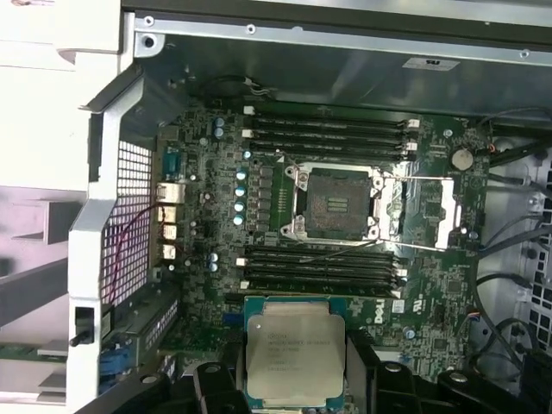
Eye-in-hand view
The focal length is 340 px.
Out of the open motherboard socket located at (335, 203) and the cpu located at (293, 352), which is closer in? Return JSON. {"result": "cpu"}
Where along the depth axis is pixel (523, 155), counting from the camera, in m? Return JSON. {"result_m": 0.333}
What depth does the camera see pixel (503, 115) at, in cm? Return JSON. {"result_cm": 31.1}
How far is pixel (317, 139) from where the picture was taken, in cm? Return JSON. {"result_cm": 32.0}
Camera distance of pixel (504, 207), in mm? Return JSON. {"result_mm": 344}
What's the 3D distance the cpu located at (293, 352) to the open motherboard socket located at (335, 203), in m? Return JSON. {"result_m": 0.197}
